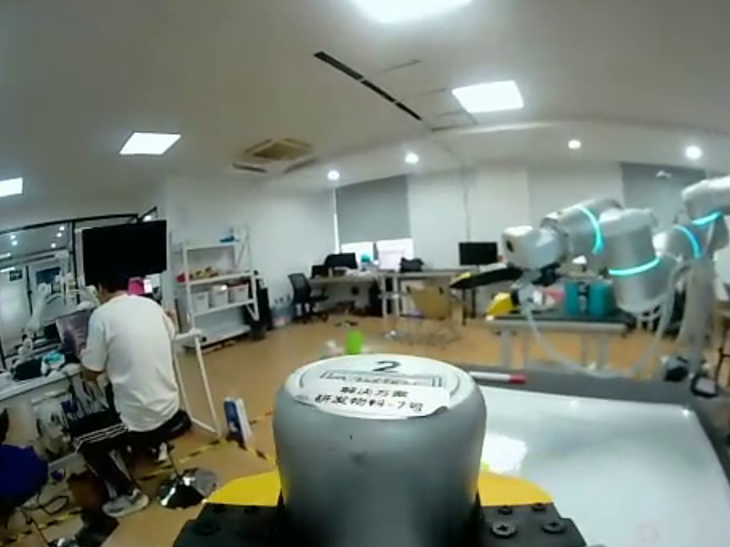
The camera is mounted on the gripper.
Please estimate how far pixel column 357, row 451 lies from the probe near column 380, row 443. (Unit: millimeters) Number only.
5

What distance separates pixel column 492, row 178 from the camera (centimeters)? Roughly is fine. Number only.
497

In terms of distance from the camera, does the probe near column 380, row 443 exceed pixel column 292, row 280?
No

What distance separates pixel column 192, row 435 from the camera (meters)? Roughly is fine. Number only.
1.93

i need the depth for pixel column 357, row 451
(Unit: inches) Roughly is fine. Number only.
2

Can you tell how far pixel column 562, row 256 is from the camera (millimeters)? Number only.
530

